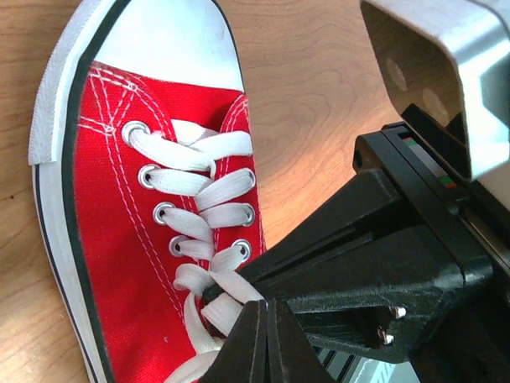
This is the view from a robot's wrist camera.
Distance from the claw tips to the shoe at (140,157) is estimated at 2.9in.
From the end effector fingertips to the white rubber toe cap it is 4.2in.
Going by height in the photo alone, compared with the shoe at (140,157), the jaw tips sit lower.
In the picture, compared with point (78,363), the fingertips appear higher.
